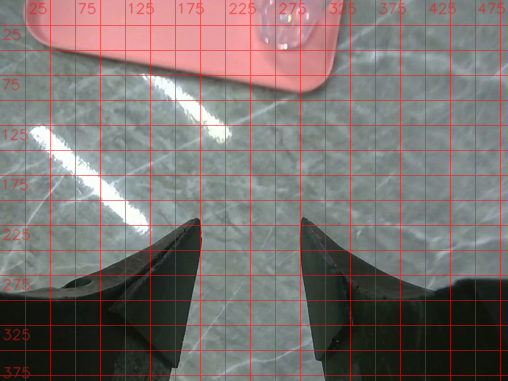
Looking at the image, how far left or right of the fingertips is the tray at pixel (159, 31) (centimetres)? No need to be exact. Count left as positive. +10
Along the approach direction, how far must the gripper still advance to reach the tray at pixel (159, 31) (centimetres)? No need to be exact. 24
